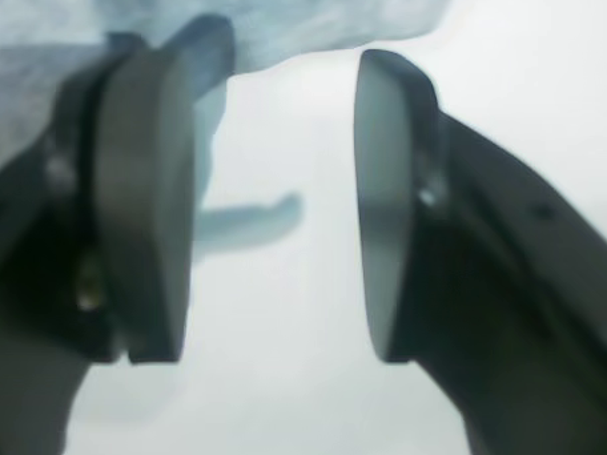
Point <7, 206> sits 0.08 m from the camera.
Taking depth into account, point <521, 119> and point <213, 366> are 0.11 m apart.
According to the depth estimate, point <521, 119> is 0.20 m from the camera.
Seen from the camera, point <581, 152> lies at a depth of 0.21 m.
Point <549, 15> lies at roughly 0.18 m from the camera.
